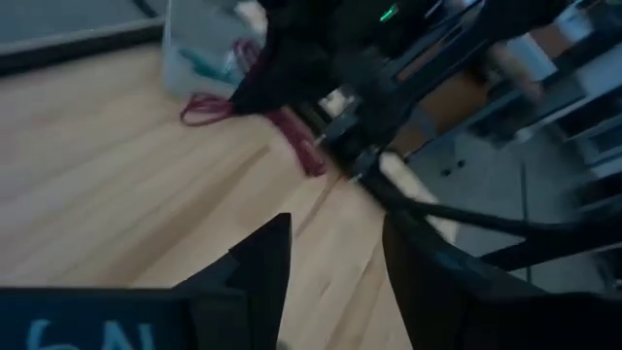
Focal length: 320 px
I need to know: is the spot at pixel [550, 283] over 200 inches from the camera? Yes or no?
no

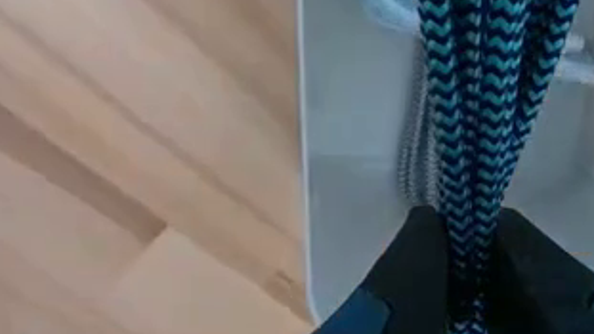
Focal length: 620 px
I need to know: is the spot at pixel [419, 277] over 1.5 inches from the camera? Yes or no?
yes

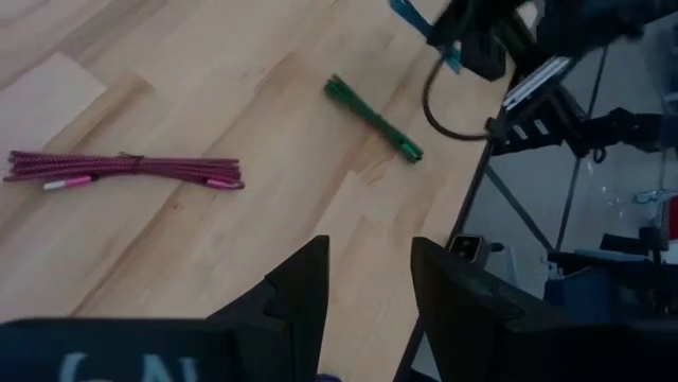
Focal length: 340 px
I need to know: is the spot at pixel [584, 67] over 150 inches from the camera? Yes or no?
no

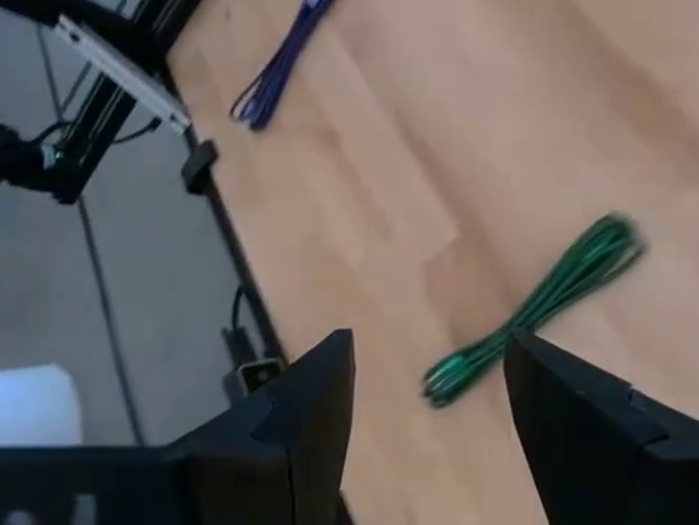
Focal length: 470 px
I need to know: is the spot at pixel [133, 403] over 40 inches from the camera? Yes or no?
yes

